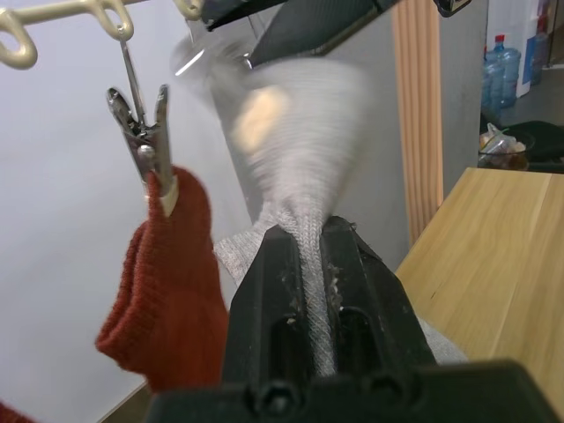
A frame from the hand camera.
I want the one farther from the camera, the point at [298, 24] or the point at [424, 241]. The point at [424, 241].
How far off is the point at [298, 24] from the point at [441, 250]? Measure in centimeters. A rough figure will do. 34 cm.
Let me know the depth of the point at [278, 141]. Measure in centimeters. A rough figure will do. 11 cm.
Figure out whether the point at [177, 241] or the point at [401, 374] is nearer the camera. The point at [401, 374].
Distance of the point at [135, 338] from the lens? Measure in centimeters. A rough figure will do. 9 cm.
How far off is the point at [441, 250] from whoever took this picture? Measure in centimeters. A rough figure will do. 39 cm.
